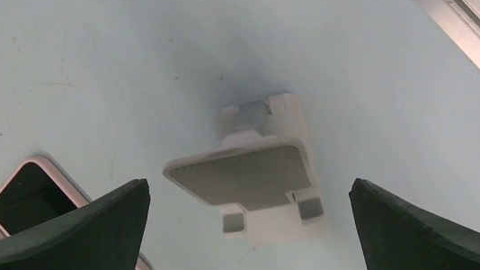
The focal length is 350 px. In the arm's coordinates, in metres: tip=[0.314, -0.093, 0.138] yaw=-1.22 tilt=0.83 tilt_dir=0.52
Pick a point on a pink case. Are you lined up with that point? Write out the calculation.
Pink case: at (69, 189)
Where the gripper would land, going straight down: (258, 179)
Offset right in the picture ≈ -0.174 m
Offset up in the picture ≈ -0.027 m
Picture right, in the arm's axes = (cos(yaw), sin(yaw)) = (cos(-1.22), sin(-1.22)) = (0.344, -0.939)
Picture up, in the arm's axes = (-sin(yaw), cos(yaw)) = (0.939, 0.344)
Move = offset right · picture right + offset up · picture up = -0.174 · (0.344, -0.939) + (-0.027) · (0.939, 0.344) = (-0.085, 0.154) m
Goal = tip + move = (0.314, -0.093) + (-0.085, 0.154) = (0.229, 0.061) m
Distance to move = √((-0.085)² + 0.154²) = 0.176 m
Lined up (within 0.02 m)? 0.176 ≥ 0.02, so no
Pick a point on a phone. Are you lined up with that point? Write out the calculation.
Phone: at (37, 194)
Where the gripper would land, going straight down: (258, 179)
Offset right in the picture ≈ -0.202 m
Offset up in the picture ≈ -0.032 m
Picture right, in the arm's axes = (cos(yaw), sin(yaw)) = (cos(-1.22), sin(-1.22)) = (0.344, -0.939)
Picture up, in the arm's axes = (-sin(yaw), cos(yaw)) = (0.939, 0.344)
Move = offset right · picture right + offset up · picture up = -0.202 · (0.344, -0.939) + (-0.032) · (0.939, 0.344) = (-0.100, 0.179) m
Goal = tip + move = (0.314, -0.093) + (-0.100, 0.179) = (0.214, 0.086) m
Distance to move = √((-0.100)² + 0.179²) = 0.205 m
Lined up (within 0.02 m)? 0.205 ≥ 0.02, so no
